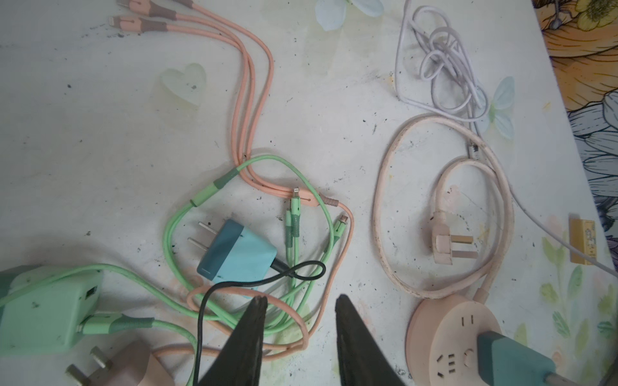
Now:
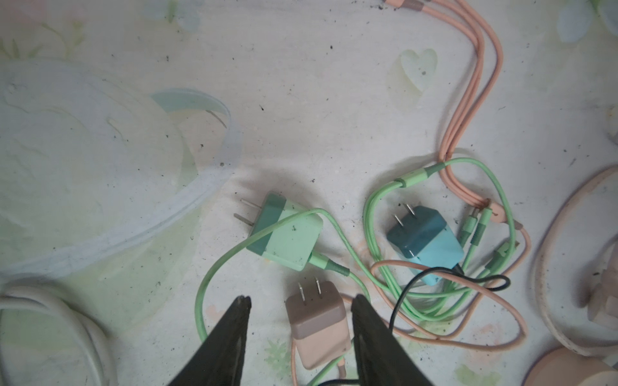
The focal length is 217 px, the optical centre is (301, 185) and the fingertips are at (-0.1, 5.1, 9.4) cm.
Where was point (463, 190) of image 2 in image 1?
[270, 187]
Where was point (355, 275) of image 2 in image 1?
[164, 322]
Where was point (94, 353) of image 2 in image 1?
out of view
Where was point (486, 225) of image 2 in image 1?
[298, 215]
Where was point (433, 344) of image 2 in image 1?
[298, 351]
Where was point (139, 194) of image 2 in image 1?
out of view
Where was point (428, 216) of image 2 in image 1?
[221, 229]
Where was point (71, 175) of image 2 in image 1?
out of view
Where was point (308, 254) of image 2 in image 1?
[72, 325]
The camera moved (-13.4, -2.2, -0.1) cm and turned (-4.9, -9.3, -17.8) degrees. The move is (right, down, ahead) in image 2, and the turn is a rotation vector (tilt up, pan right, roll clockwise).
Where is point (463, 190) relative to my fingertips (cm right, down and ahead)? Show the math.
Match in image 1: (270, 187)
Lens distortion: small
Without the rotation = (270, 187) rotated by (4.9, 9.3, 17.8) degrees = (309, 165)
Disparity in x = 309 − 463 = -154 px
Pixels from centre = 309 − 301 = 8 px
Depth = (focal length × move right − pixels from centre × move ahead) ÷ disparity = (217 × (-13.4) − 8 × (-0.1)) ÷ (-154) = (-2907.8 − (-0.8)) ÷ (-154) = -2907 ÷ (-154) = 18.9 cm
Right of the camera = (x − centre x) × depth ÷ focal length = (463 − 301) × 18.9 ÷ 217 = 14.1 cm
Down from the camera = (y − centre y) × depth ÷ focal length = (190 − 185) × 18.9 ÷ 217 = 0.4 cm
Offset = (right, down, depth) − fingertips = (14.1, 0.4, 18.9) − (-0.1, 5.1, 9.4) = (14.2, -4.7, 9.5) cm
If I closed now, would that point be between the fingertips? no
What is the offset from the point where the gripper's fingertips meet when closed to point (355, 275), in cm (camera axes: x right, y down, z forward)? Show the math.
Match in image 1: (164, 322)
Lens distortion: small
Without the rotation = (164, 322) rotated by (4.9, 9.3, 17.8) degrees = (186, 250)
Disparity in x = 186 − 355 = -169 px
Pixels from centre = 186 − 301 = -115 px
Depth = (focal length × move right − pixels from centre × move ahead) ÷ disparity = (217 × (-13.4) − (-115) × (-0.1)) ÷ (-169) = (-2907.8 − 11.5) ÷ (-169) = -2919.3 ÷ (-169) = 17.3 cm
Right of the camera ≈ 4.3 cm
Down from the camera ≈ 6.7 cm
Offset = (right, down, depth) − fingertips = (4.3, 6.7, 17.3) − (-0.1, 5.1, 9.4) = (4.4, 1.6, 7.9) cm
If I closed now, would that point be between the fingertips? no
